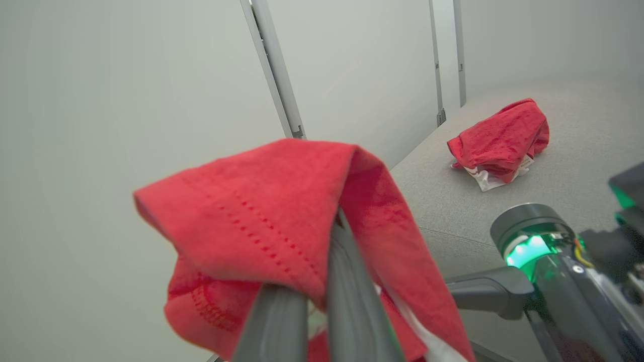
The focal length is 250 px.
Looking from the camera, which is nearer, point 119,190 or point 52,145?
point 52,145

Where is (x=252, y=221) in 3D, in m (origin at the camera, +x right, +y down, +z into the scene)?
(-0.019, 0.013, 0.065)

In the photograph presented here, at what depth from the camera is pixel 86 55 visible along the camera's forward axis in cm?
40.3

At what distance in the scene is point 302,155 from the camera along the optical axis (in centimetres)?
8.0

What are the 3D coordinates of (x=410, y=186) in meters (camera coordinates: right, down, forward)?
(0.198, 0.030, 0.550)

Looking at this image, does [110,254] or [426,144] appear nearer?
[110,254]

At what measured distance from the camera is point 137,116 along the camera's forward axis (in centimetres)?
46.8

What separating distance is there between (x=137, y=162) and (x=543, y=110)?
102.6 cm

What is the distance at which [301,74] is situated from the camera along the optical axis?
0.745m

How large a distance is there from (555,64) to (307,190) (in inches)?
53.98

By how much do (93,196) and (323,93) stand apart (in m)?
0.651

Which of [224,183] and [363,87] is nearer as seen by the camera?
[224,183]

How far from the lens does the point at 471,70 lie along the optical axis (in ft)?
4.051

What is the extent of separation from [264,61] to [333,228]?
67.5 centimetres

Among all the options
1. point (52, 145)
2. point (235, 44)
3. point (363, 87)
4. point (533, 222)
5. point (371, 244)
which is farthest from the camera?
point (363, 87)

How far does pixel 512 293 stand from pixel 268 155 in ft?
0.413

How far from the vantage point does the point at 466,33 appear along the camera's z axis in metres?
1.173

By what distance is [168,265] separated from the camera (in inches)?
20.80

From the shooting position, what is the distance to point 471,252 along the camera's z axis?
1.273 ft

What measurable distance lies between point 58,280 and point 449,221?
0.696 meters

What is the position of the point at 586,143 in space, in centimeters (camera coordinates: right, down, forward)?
(54.2, -6.0, 47.8)

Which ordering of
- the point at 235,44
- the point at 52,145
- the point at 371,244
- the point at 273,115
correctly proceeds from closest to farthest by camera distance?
the point at 371,244 → the point at 52,145 → the point at 235,44 → the point at 273,115

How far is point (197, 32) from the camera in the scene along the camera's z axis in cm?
52.8
